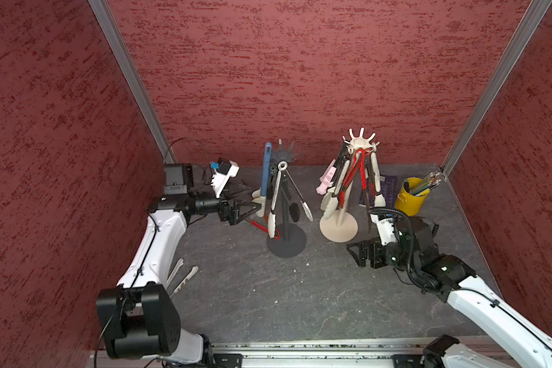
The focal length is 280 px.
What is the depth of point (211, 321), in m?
0.84
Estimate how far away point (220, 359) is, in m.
0.77
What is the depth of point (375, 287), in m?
0.91
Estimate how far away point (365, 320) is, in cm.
84.0
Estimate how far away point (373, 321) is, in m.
0.84
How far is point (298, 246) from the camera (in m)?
1.00
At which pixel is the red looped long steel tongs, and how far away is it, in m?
(365, 153), 0.723 m
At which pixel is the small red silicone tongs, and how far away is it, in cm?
(361, 152), 70.4 cm
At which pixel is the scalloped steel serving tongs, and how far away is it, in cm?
(330, 200), 82.2 cm
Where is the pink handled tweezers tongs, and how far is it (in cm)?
(326, 181), 80.0 cm
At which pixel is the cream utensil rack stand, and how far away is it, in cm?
(338, 227), 103.8 cm
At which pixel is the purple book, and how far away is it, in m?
(389, 185), 1.160 m
